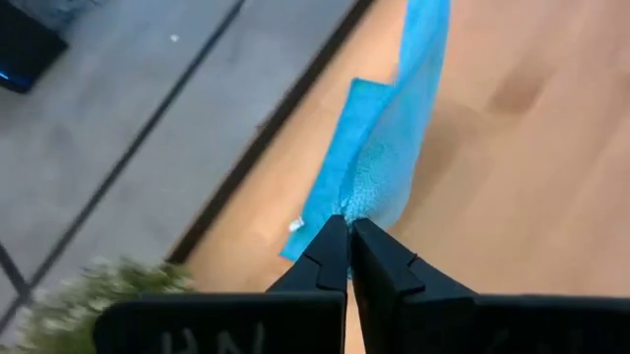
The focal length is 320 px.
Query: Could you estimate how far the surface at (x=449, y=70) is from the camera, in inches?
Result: 18.3 inches from the camera.
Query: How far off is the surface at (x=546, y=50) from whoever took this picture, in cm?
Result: I'd estimate 43.5 centimeters.
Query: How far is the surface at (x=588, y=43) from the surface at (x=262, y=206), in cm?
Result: Estimated: 50.2 centimeters.
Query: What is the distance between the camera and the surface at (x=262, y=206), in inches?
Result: Depth: 18.8 inches.
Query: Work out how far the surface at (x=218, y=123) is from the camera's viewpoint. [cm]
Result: It's about 164.2 centimeters away.
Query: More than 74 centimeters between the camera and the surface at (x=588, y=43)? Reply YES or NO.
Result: NO.
